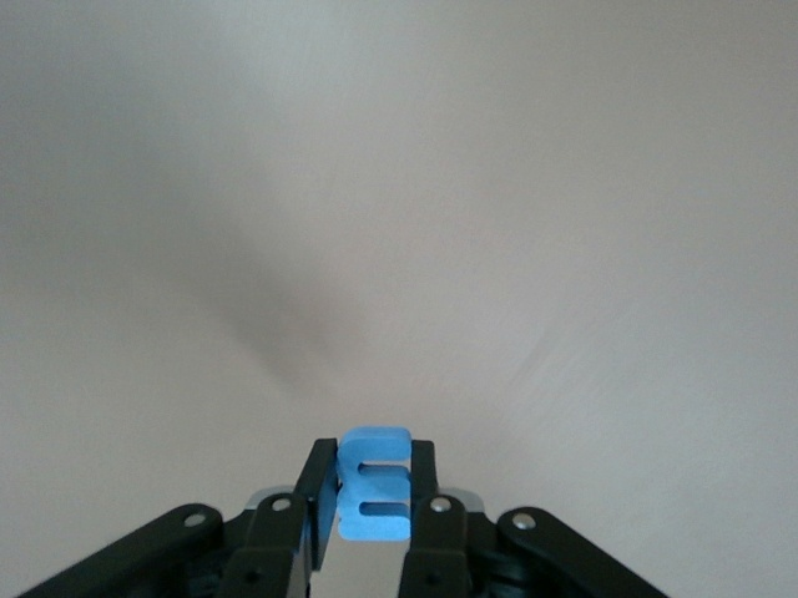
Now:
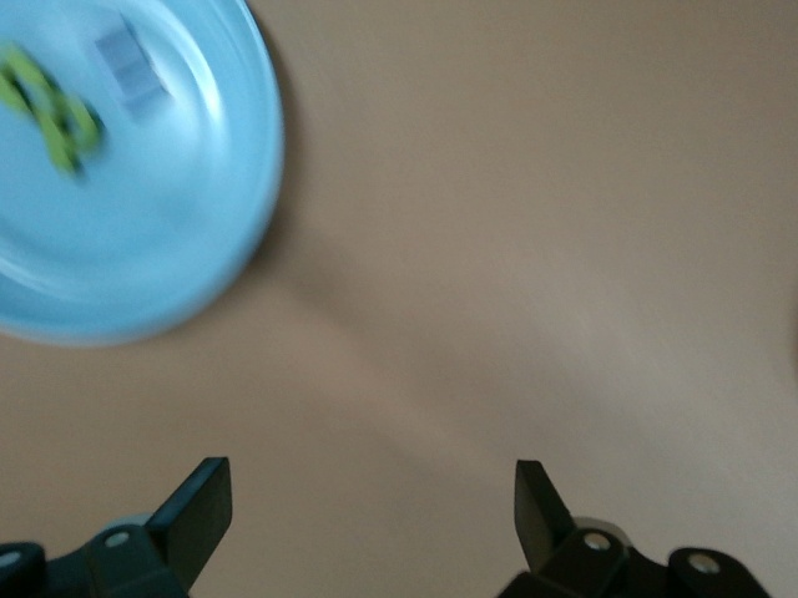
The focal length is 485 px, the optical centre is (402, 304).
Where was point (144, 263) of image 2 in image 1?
out of view
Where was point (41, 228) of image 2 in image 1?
out of view
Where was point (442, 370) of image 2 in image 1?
[533, 19]
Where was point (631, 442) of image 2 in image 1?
[714, 188]
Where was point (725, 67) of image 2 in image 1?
out of view
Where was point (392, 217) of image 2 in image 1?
out of view
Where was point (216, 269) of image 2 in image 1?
out of view
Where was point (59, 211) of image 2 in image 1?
out of view
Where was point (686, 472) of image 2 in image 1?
[764, 249]
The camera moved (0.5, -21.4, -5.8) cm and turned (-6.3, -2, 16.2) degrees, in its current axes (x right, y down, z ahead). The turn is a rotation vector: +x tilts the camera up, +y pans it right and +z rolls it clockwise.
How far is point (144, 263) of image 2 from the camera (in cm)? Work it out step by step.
Match in image 1: out of view, so can't triangulate
Estimated depth ~ 23.8 cm
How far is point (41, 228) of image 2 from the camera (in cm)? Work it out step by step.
Match in image 1: out of view, so can't triangulate
Estimated depth ~ 23.7 cm
